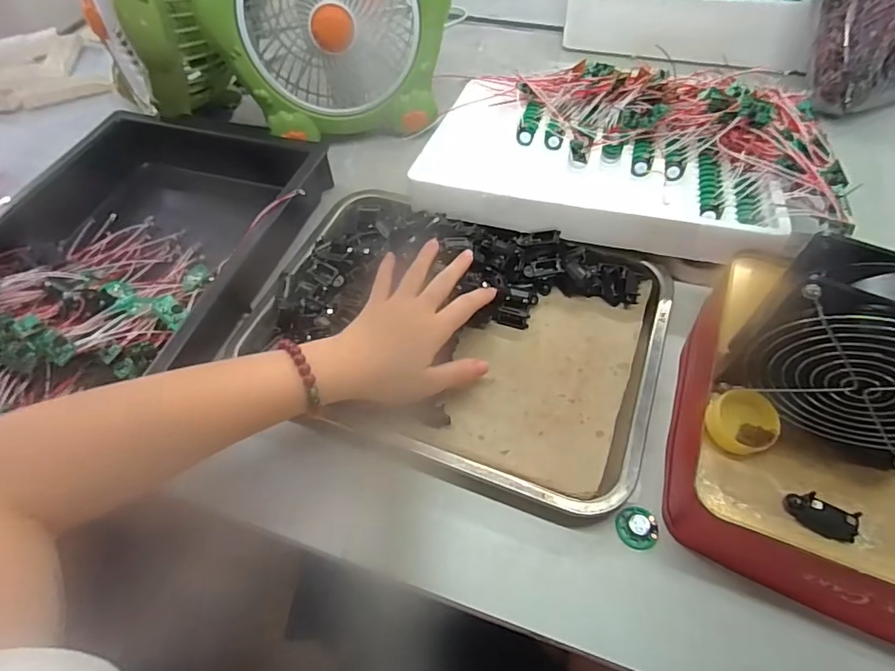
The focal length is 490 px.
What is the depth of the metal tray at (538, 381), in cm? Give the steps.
Edges: (243, 321), (641, 470)
Real span ≈ 37.7 cm
Span in pixels = √((641 − 243)² + (470 − 321)²) = 425 px
Depth = focal length × real span / span in pixels = 490 × 37.7 / 425 = 43.5 cm
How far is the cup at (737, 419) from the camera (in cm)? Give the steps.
Edges: (703, 422), (781, 422)
Real span ≈ 5.0 cm
Span in pixels = 781 − 703 = 78 px
Depth = focal length × real span / span in pixels = 490 × 5.0 / 78 = 31.4 cm
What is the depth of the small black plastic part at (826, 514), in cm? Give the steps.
Edges: (783, 499), (859, 533)
Real span ≈ 4.9 cm
Span in pixels = √((859 − 783)² + (533 − 499)²) = 83 px
Depth = focal length × real span / span in pixels = 490 × 4.9 / 83 = 28.9 cm
